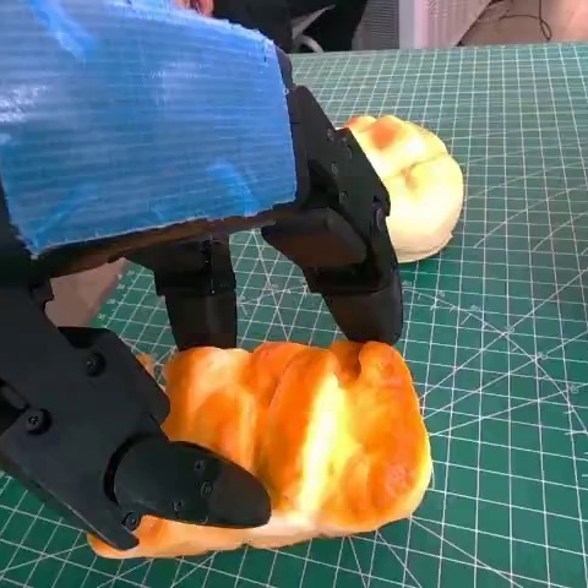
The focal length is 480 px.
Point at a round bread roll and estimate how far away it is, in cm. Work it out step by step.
Location: (408, 156)
Endpoints: (391, 117), (442, 247)
Size in the image = √((442 - 391)² + (247 - 117)²) = 140 px
Real size ≈ 6.4 cm
Distance = focal length · real size / size in the image = 480 · 6.4 / 140 = 21.9 cm
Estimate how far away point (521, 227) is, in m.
0.226
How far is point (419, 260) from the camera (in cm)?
22.1
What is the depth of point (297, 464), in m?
0.124
